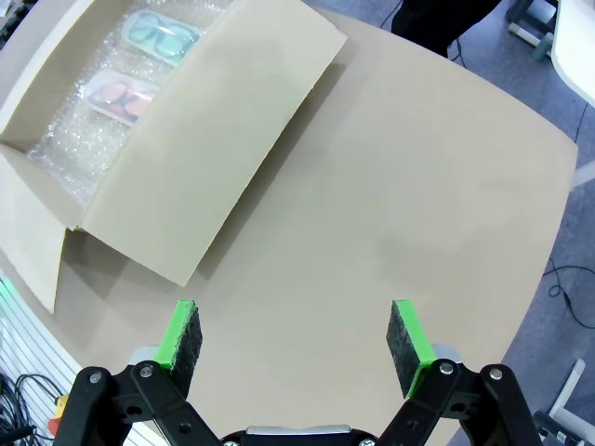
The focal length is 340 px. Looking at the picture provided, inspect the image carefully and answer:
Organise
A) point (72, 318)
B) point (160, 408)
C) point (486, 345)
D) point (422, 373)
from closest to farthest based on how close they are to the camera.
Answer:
1. point (160, 408)
2. point (422, 373)
3. point (486, 345)
4. point (72, 318)

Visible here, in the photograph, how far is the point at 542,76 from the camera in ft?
3.401

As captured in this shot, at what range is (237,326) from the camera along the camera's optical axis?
354 mm

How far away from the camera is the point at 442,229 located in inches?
13.33

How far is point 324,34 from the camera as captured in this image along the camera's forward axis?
1.115 ft

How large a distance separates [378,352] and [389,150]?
0.723 ft

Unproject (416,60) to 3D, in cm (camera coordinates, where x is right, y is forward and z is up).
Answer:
(14.9, 36.9, 21.2)

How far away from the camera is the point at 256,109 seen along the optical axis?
327mm

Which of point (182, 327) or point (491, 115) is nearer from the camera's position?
point (182, 327)

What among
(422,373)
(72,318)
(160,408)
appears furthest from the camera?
(72,318)

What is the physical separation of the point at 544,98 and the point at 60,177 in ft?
5.094

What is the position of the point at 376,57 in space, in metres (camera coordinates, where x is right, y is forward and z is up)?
(0.099, 0.376, 0.216)

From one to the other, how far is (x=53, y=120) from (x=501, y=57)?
1480 millimetres

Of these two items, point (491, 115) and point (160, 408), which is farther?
point (491, 115)

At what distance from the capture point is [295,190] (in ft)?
1.200

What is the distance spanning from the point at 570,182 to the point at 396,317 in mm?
369

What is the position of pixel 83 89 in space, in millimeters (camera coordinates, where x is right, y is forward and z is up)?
(-340, 422, 221)

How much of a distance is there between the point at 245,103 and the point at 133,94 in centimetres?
21.0

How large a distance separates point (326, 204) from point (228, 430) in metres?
0.285

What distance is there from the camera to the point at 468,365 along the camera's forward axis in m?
0.315

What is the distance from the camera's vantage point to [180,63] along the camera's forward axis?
11.74 inches

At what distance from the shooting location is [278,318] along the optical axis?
349 millimetres

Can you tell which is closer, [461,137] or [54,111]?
[461,137]
